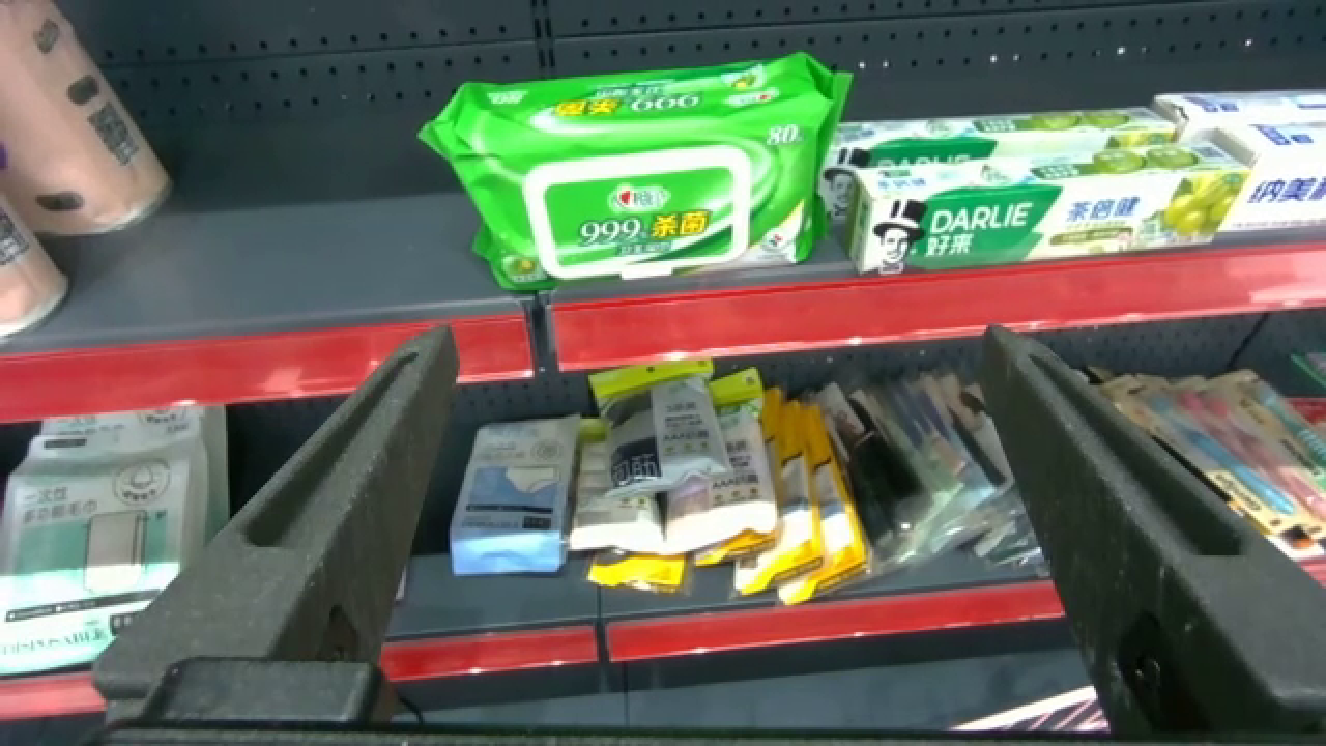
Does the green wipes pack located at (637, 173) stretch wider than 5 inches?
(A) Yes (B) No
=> B
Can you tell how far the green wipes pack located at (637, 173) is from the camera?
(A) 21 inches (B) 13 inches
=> B
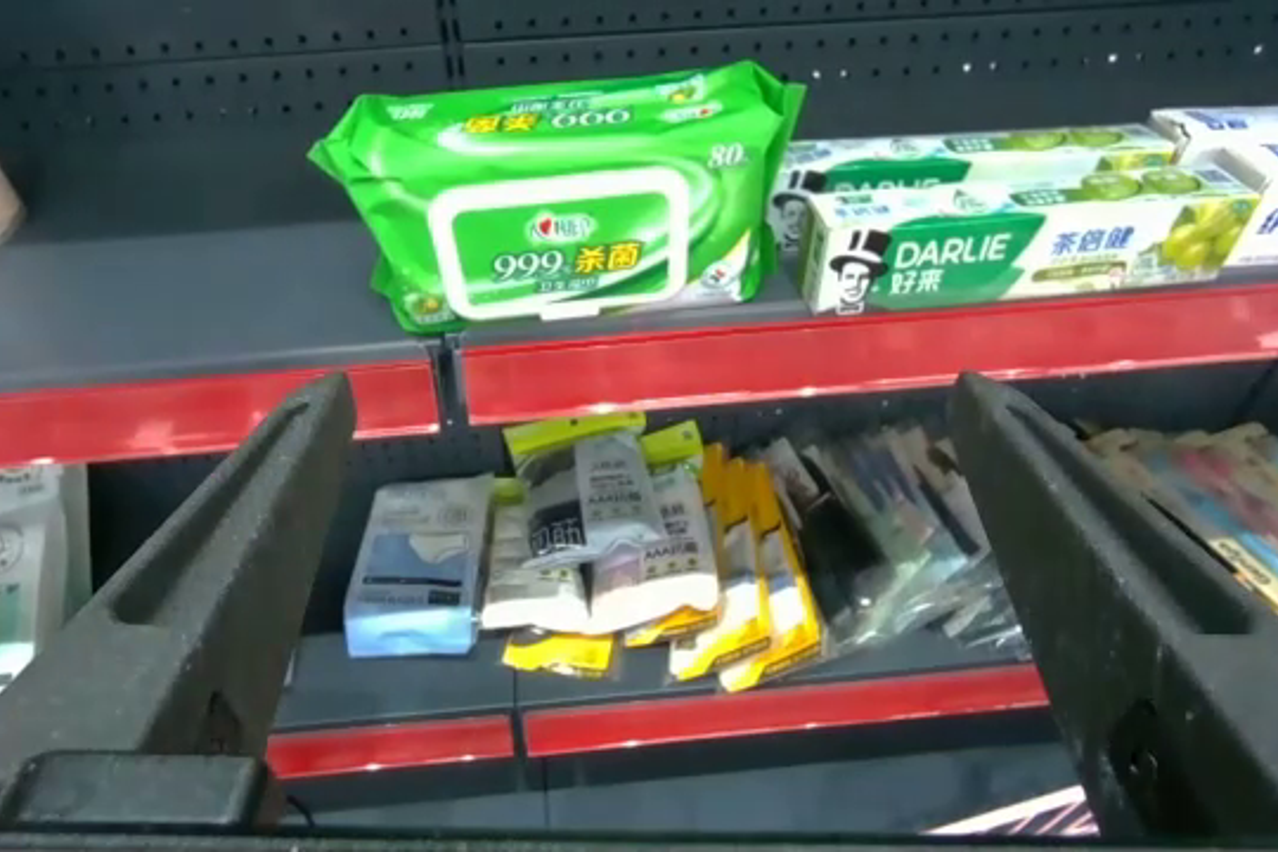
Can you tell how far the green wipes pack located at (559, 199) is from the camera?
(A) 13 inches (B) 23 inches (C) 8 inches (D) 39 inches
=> A
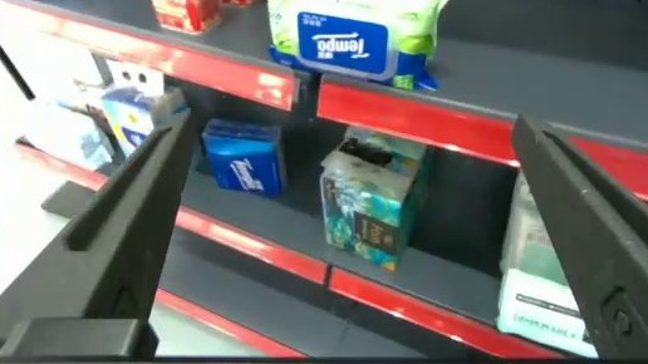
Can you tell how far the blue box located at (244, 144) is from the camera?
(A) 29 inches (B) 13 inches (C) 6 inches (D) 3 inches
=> A
